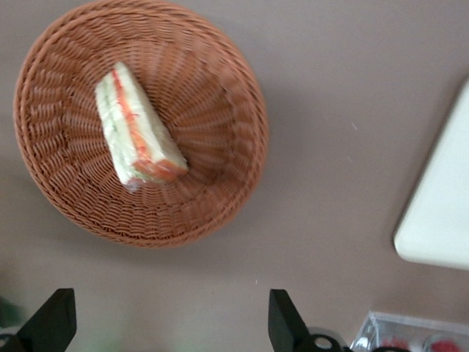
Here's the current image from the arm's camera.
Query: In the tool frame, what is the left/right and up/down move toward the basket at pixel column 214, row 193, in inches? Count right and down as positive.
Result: [+1.3, +0.0]
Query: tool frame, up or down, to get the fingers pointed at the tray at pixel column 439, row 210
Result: down
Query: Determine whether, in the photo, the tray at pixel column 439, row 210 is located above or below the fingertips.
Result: Above
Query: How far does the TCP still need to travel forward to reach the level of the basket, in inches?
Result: 10.7
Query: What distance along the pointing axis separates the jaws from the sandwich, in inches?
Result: 7.1
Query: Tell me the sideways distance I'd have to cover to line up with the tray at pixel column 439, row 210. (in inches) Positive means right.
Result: +13.4
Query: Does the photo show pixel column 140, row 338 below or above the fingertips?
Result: Below
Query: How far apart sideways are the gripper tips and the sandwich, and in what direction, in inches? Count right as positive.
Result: -1.8
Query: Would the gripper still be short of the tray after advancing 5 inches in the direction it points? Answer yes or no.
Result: Yes
